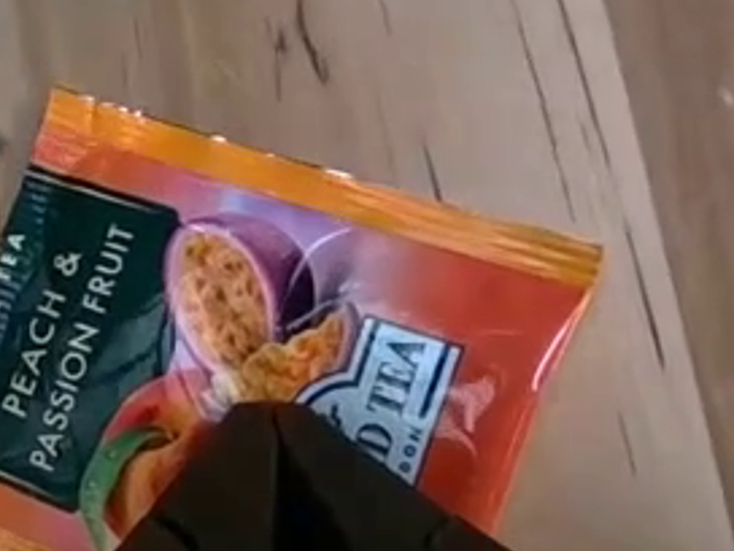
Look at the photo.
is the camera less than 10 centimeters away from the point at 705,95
no
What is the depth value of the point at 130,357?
11.2 centimeters
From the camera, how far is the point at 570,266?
11.2 centimeters
